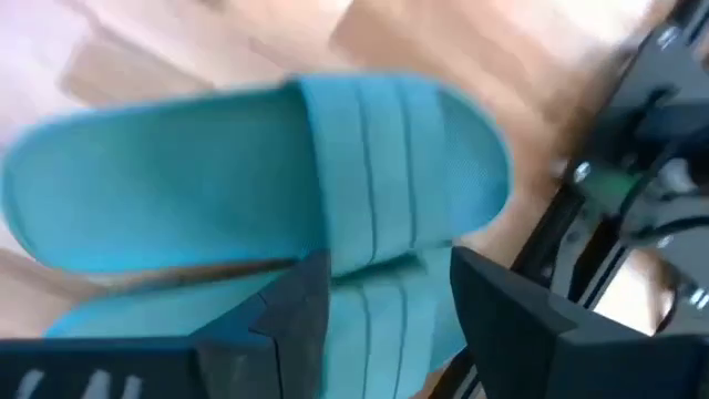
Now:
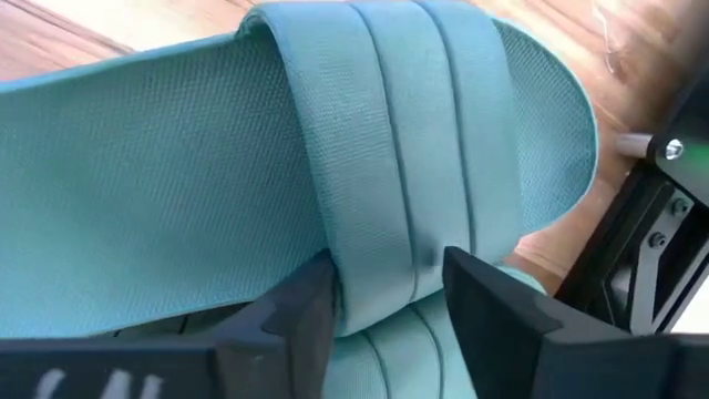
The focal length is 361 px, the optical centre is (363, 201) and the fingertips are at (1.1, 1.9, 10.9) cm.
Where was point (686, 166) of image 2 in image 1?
[597, 186]
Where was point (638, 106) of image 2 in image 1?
[564, 141]
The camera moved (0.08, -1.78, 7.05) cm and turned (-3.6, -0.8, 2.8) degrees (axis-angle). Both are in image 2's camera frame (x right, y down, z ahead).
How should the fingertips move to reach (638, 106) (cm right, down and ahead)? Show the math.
Same point in image 1: (564, 141)
Lens distortion: small
Without the rotation = (564, 141) rotated by (3.6, 0.8, -2.8) degrees = (570, 107)
Shift in x = 570 - 638 = -68 px
Pixels from centre = 570 - 363 = 207 px
Depth = (focal length · move right - pixels from centre · move ahead) / shift = (361 · 0.08 - 207 · 7.05) / (-68) = (28.88 - 1459.35) / (-68) = -1430.47 / (-68) = 21.0 cm
Right of the camera ≈ 16.2 cm
Down from the camera ≈ -5.6 cm
From the fingertips = (right, down, depth) - fingertips = (16.2, -5.6, 21.0) - (1.1, 1.9, 10.9) = (15.1, -7.5, 10.1) cm
Between the fingers? no
